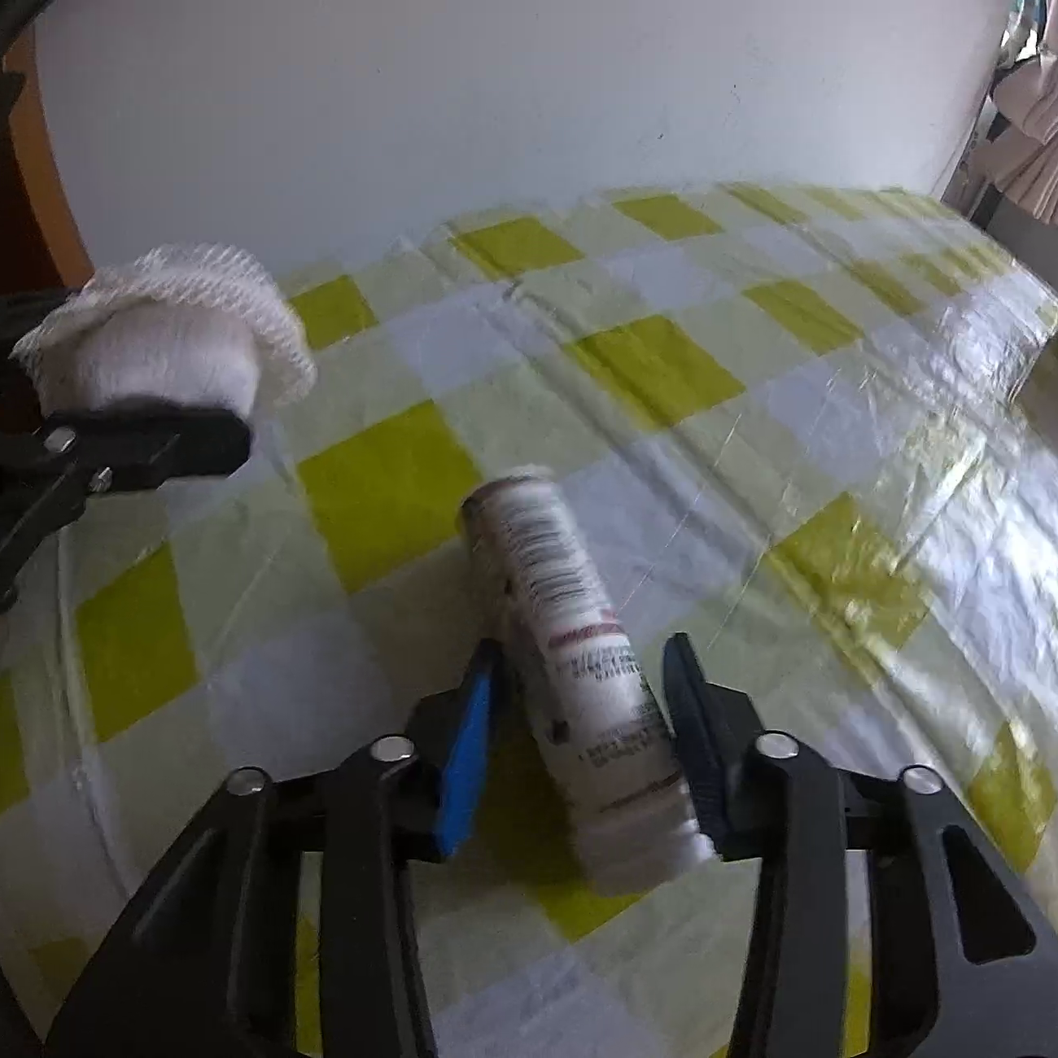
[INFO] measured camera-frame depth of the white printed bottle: 4 inches
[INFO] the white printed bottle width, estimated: 1 inch
